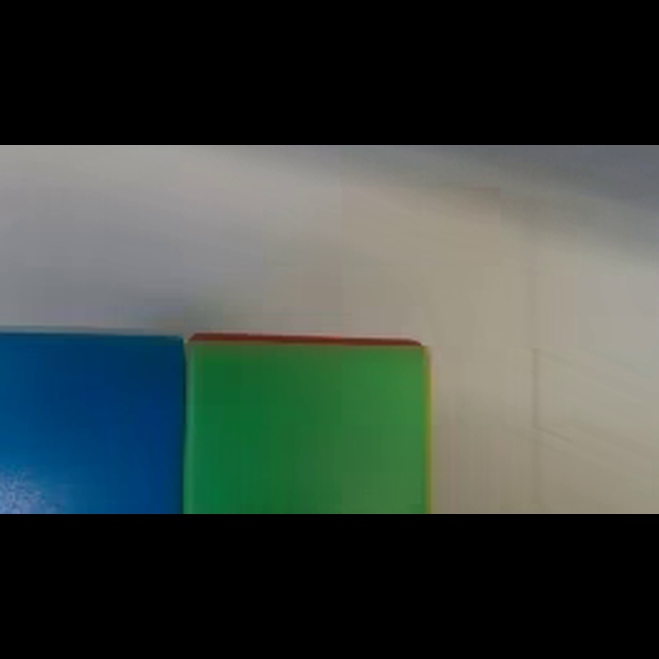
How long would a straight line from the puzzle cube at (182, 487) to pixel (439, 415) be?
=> 13.5 centimetres.
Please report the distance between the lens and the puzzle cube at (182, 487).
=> 7.8 centimetres.
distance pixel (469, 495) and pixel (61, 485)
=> 14.0 centimetres.
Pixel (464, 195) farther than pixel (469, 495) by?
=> 3.9 centimetres.
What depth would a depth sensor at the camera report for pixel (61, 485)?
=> 7.5 centimetres.
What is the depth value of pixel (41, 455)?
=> 7.5 centimetres.
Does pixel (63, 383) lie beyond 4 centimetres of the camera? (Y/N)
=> Y.
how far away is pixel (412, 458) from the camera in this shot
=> 8.3 centimetres.
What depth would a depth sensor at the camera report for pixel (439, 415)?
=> 20.6 centimetres.
